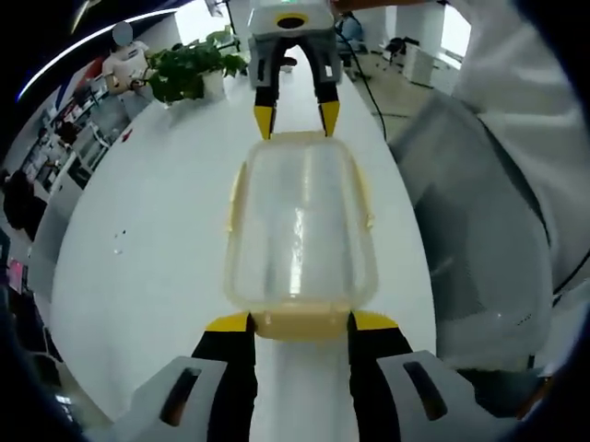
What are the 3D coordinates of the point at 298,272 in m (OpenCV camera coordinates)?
(-0.002, 0.054, 0.205)

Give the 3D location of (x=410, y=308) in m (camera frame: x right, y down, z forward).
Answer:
(0.149, 0.118, 0.213)

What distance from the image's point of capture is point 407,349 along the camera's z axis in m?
0.057

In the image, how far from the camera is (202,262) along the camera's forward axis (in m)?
0.269

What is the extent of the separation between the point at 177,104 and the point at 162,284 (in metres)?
0.820

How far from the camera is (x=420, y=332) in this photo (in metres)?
0.194

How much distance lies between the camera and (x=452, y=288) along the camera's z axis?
20.5 cm

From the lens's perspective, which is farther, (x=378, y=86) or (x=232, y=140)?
(x=378, y=86)

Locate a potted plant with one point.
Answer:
(189, 60)

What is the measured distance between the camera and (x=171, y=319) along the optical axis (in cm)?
22.2

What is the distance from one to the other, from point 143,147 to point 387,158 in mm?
753

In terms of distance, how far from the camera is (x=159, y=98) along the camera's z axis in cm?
42.1

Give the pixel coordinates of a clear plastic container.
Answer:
[300,230]

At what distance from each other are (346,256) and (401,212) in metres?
0.150

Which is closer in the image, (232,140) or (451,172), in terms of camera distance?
(451,172)

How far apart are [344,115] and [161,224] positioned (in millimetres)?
486

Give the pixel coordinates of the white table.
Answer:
[147, 212]

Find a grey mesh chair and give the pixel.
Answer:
(470,212)

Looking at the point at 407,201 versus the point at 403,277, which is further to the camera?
the point at 407,201

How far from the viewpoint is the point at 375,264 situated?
241 mm

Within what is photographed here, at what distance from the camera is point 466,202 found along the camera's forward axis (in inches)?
8.38
